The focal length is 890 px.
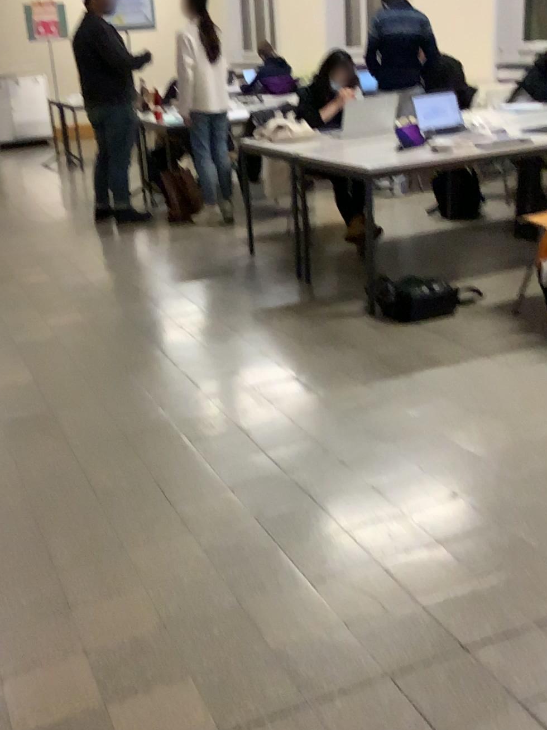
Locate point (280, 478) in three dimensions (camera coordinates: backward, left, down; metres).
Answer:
(-2.89, -0.02, 0.37)

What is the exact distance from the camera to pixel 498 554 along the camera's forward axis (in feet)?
7.90

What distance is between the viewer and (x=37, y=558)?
254cm

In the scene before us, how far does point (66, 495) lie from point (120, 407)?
0.73 metres

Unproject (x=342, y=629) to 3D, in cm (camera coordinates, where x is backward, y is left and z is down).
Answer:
(-215, -17, 64)

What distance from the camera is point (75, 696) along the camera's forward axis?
78.0 inches

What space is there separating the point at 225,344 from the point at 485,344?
118 centimetres

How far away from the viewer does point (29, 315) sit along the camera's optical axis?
192 inches

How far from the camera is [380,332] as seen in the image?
166 inches

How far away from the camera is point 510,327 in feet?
13.7

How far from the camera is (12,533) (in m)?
2.68

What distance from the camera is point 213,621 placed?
2.20 meters

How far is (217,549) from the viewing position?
98.9 inches

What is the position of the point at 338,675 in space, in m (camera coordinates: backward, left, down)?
(-1.99, -0.15, 0.70)

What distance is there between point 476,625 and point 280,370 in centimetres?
187
